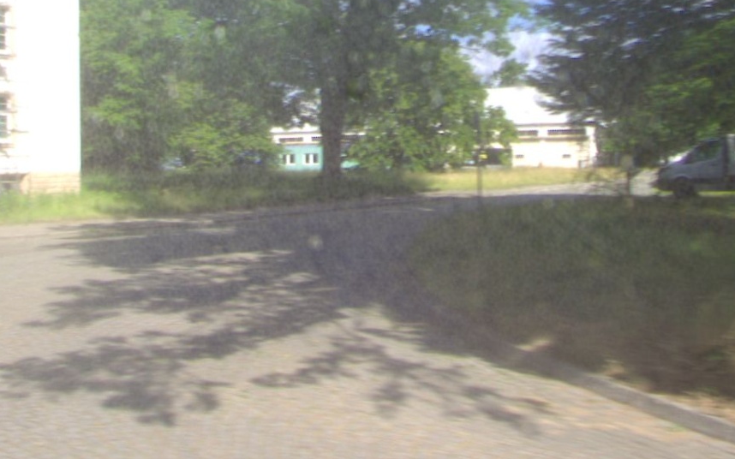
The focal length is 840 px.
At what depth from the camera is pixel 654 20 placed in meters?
24.8

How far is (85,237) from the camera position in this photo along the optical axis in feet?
53.5

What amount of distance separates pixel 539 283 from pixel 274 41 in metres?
22.1

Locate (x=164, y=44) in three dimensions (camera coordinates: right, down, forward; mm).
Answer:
(-6494, -5655, 26023)

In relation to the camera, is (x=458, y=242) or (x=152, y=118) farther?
(x=152, y=118)

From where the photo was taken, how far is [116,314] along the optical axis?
8.36m

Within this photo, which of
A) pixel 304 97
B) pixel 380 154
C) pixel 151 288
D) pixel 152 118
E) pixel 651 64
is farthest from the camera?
pixel 380 154

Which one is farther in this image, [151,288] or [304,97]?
[304,97]

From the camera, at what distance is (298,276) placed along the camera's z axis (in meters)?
11.6

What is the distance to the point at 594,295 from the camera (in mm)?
8609

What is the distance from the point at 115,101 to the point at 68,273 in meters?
36.1

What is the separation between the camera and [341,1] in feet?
105

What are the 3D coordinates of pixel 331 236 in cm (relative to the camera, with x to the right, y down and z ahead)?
(-78, 13, 1756)

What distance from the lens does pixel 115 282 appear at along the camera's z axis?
10513 mm

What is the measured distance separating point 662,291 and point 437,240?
18.9 feet

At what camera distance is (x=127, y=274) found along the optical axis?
36.6 ft

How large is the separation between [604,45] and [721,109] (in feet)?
9.96

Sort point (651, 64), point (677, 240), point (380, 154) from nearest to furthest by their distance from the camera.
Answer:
point (677, 240), point (651, 64), point (380, 154)

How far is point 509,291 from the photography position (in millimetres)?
8736

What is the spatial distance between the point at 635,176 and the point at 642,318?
1631cm

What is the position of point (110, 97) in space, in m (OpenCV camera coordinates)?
(-16.75, -8.28, 53.09)

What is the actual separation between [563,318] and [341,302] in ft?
9.43

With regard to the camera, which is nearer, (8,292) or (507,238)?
(8,292)
